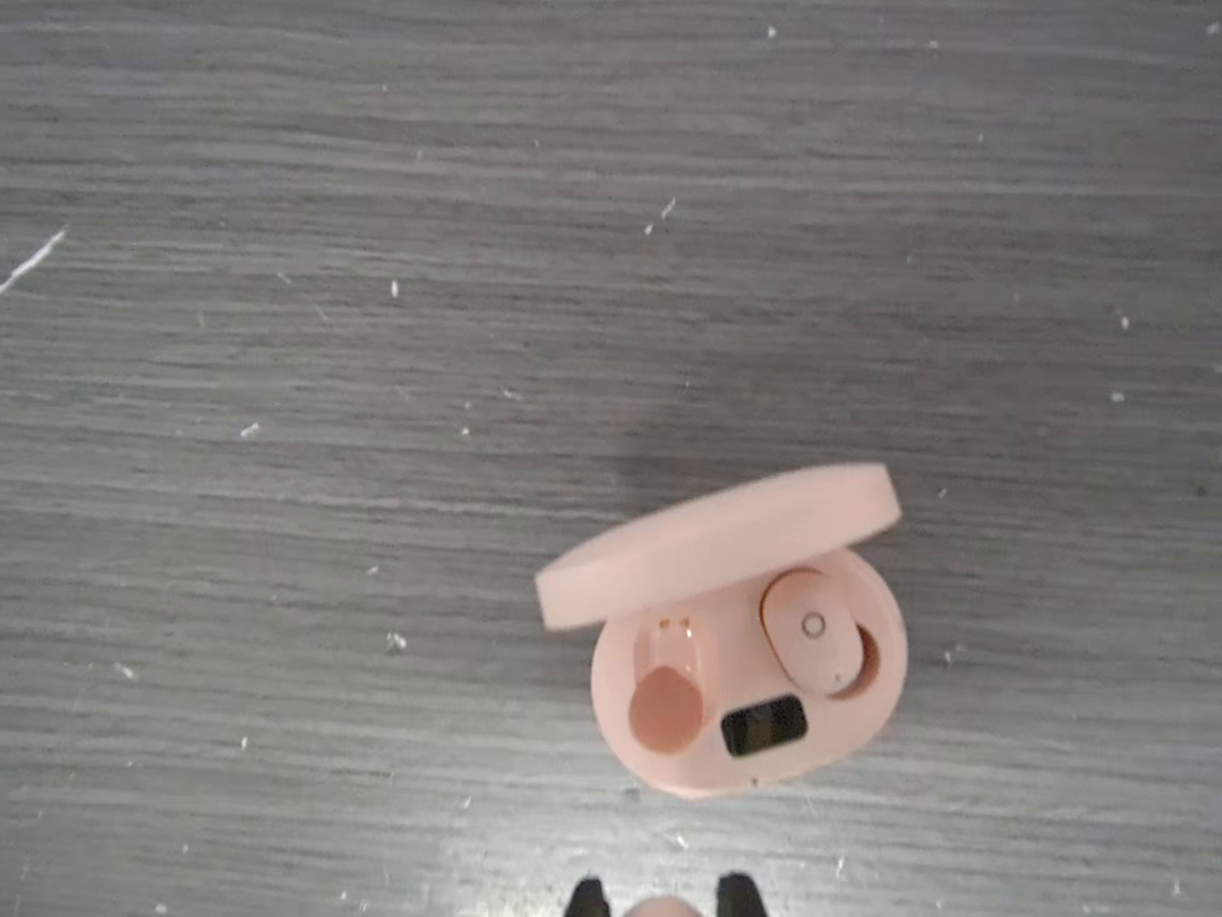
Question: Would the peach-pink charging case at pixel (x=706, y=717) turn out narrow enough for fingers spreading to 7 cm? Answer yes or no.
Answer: Yes.

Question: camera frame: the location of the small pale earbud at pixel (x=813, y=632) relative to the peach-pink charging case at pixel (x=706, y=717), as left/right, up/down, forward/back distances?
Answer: 1.9 cm to the right, then 1.6 cm up, then 0.7 cm back.

